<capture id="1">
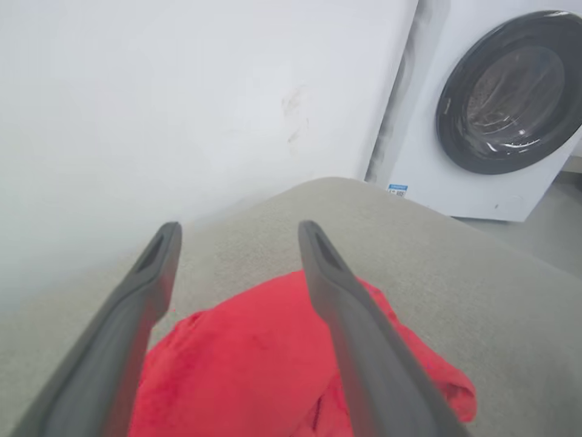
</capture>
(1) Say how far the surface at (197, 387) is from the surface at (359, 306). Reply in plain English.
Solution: The 3D distance between the surface at (197, 387) and the surface at (359, 306) comes to 7.0 inches.
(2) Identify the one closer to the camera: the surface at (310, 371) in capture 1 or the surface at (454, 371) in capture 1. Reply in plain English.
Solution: In the depth comparison of the surface at (310, 371) in capture 1 and the surface at (454, 371) in capture 1, the closer one is the surface at (310, 371) in capture 1.
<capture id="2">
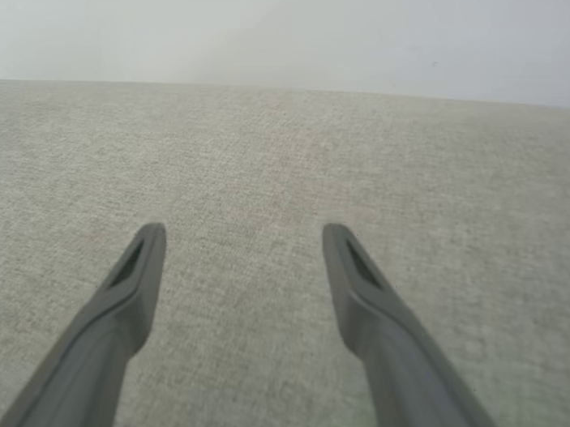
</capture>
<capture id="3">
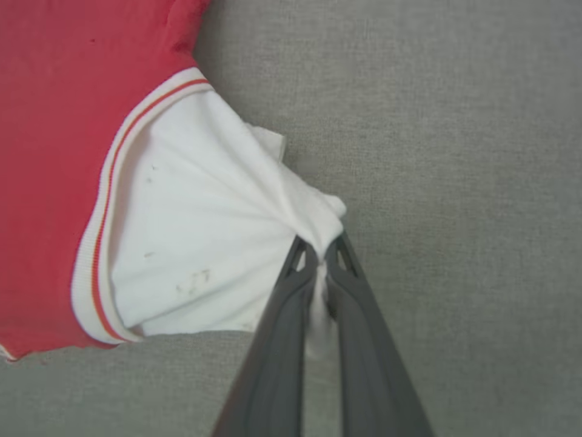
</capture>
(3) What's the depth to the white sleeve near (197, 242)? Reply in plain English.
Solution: Measured from the camera, the white sleeve near (197, 242) is 5.5 inches away.
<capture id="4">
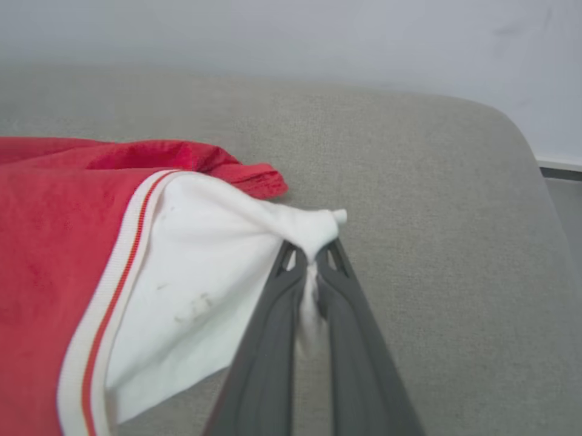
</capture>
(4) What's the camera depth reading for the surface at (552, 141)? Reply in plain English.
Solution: The camera is separated from the surface at (552, 141) by 24.7 inches.
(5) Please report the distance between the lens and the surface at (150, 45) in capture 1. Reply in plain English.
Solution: From the lens, the surface at (150, 45) in capture 1 is about 15.1 inches away.
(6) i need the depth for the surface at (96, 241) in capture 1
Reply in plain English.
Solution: The camera depth at the surface at (96, 241) in capture 1 is 17.9 inches.
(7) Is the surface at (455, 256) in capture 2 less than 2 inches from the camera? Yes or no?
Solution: no
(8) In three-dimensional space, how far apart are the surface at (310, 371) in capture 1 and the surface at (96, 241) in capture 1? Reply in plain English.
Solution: Straight-line distance, the surface at (310, 371) in capture 1 to the surface at (96, 241) in capture 1: 16.4 inches.
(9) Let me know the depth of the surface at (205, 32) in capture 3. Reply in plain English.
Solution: The camera sees the surface at (205, 32) in capture 3 at a depth of 8.2 inches.
